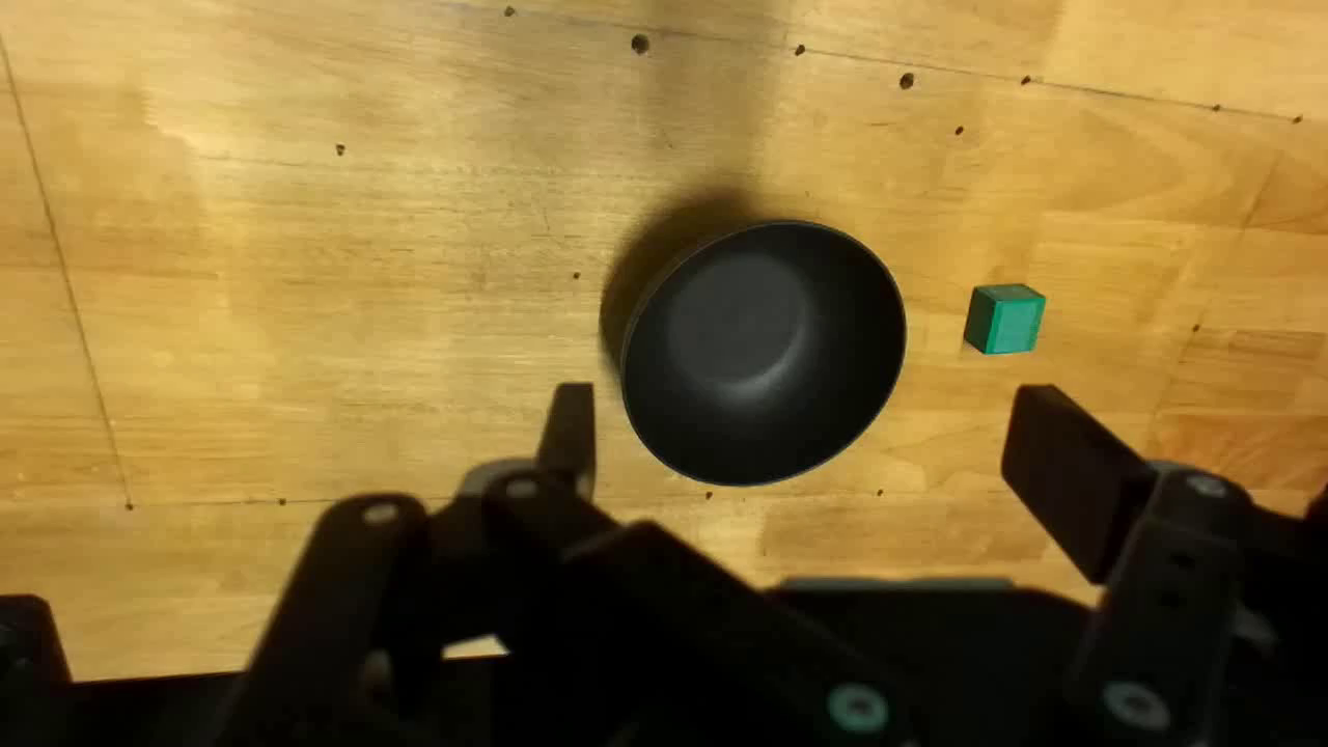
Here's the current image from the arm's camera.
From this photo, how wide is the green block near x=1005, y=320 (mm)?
Approximately 46 mm
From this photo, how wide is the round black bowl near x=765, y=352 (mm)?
Approximately 167 mm
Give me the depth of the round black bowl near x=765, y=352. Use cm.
Approximately 48.5 cm
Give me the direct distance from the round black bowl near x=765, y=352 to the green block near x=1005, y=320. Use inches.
Approximately 6.1 in
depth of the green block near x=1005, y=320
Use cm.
Approximately 48.7 cm
